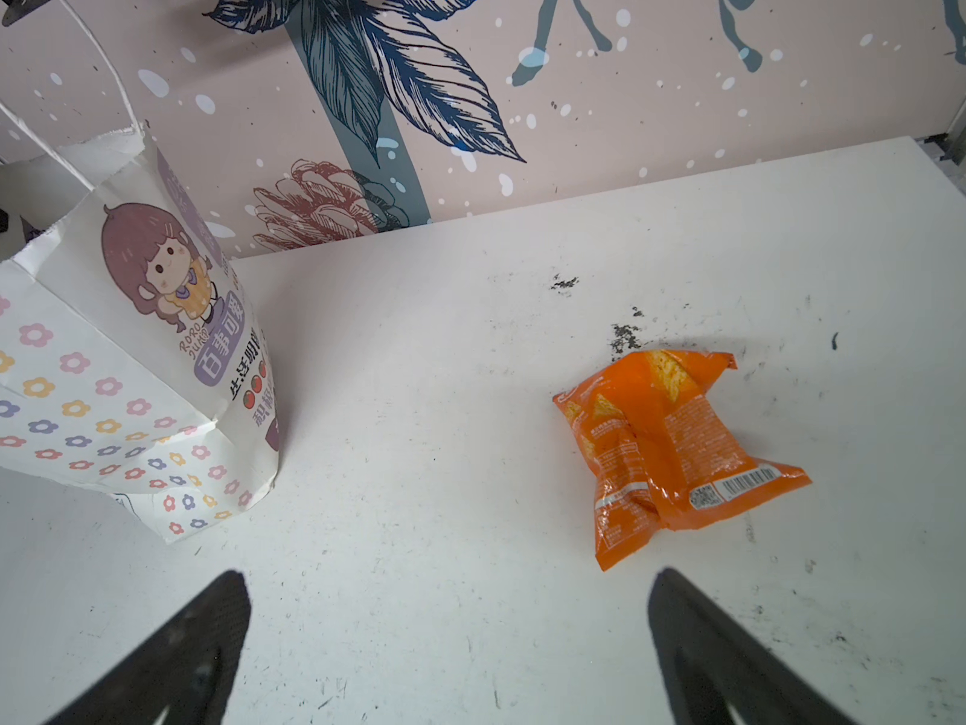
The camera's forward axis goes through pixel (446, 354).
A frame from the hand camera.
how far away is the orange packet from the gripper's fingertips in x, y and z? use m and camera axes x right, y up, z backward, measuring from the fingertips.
(0.139, -0.016, -0.154)
